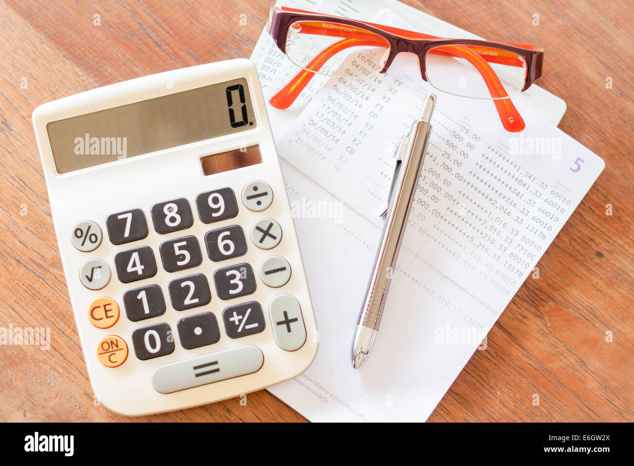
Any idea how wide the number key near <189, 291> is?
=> Around 18 mm across.
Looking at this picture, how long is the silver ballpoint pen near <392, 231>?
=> Probably 138 mm.
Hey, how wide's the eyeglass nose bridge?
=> My estimate is 18 mm.
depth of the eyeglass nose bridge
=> Roughly 323 mm.
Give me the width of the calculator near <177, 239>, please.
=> About 107 mm, judging by the image.
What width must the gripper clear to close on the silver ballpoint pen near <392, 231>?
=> That'd be about 9 mm.
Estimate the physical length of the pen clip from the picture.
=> Estimated 42 mm.
